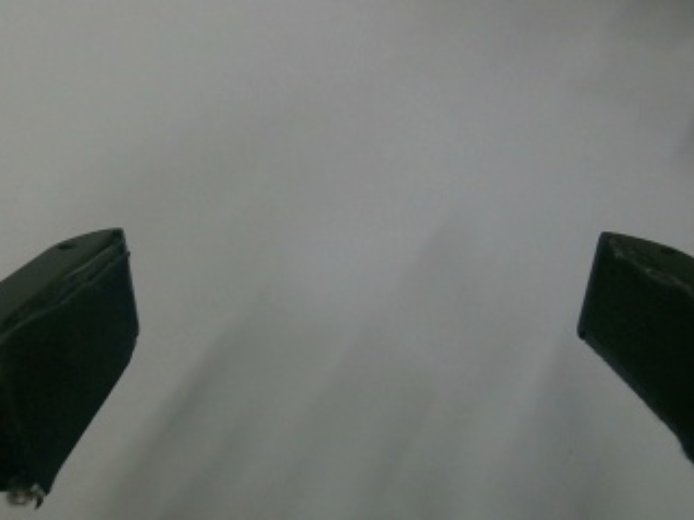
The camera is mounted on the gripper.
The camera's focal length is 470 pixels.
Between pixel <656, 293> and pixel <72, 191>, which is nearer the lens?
Going with pixel <656, 293>.

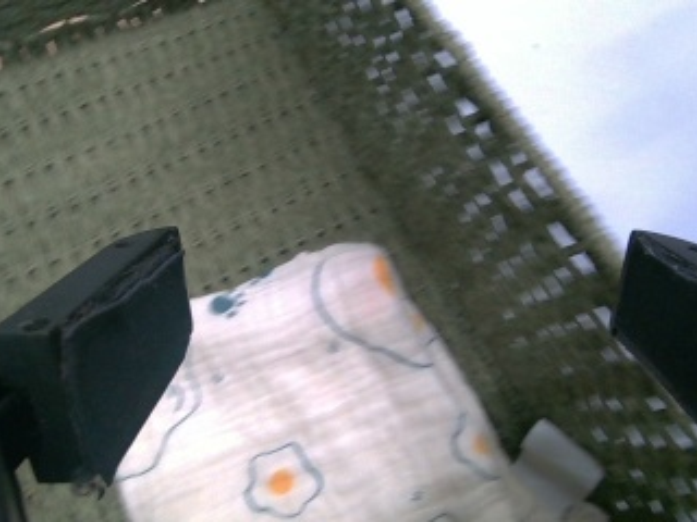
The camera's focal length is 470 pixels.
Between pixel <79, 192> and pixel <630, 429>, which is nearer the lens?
Going with pixel <630, 429>.

